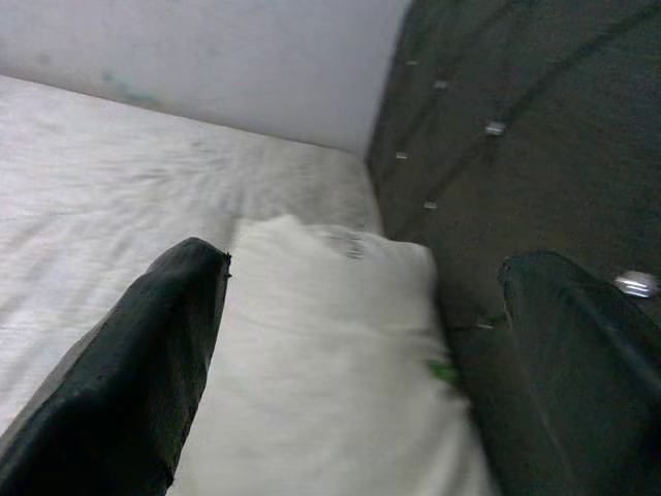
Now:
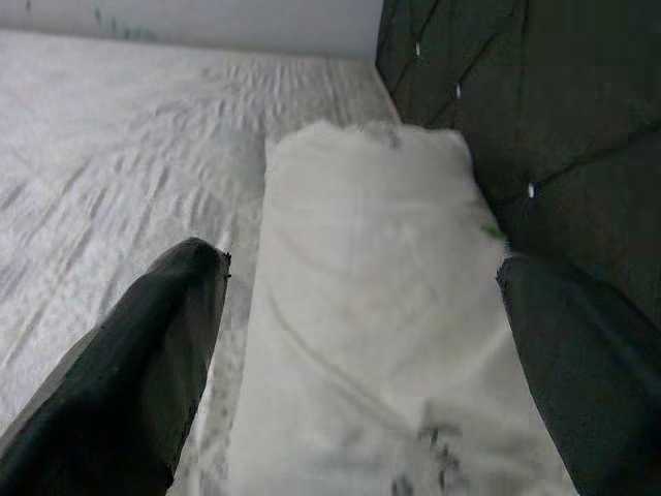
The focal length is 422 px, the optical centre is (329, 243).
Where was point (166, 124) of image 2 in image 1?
[142, 191]
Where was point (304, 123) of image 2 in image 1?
[282, 210]
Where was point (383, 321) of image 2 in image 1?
[287, 471]
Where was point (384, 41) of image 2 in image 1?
[375, 141]
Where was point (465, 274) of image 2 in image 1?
[393, 419]
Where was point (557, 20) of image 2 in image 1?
[517, 162]
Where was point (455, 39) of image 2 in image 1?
[432, 156]
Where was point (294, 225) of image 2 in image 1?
[228, 329]
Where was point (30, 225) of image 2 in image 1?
out of view
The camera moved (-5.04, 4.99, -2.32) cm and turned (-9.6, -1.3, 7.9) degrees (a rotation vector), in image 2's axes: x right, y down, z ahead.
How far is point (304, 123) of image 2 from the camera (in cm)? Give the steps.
Match in image 1: (282, 210)
Lens distortion: small
With the camera's turn undone = (282, 210) rotated by (9.6, 1.3, -7.9) degrees = (281, 144)
Shift in x = 281 - 304 = -23 px
Pixels from centre = 281 - 329 = -48 px
Depth = (focal length × move right - pixels from centre × move ahead) / shift = (422 × (-5.04) - (-48) × (-2.32)) / (-23) = (-2126.88 - 111.36) / (-23) = -2238.24 / (-23) = 97.3 cm
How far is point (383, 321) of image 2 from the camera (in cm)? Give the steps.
Match in image 1: (287, 471)
Lens distortion: small
With the camera's turn undone = (287, 471) rotated by (9.6, 1.3, -7.9) degrees = (324, 389)
Shift in y = 389 - 321 = 68 px
Pixels from centre = 389 - 243 = 146 px
Depth = (focal length × move down - pixels from centre × move ahead) / shift = (422 × 4.99 - 146 × (-2.32)) / 68 = (2105.78 - (-338.72)) / 68 = 2444.5 / 68 = 35.9 cm
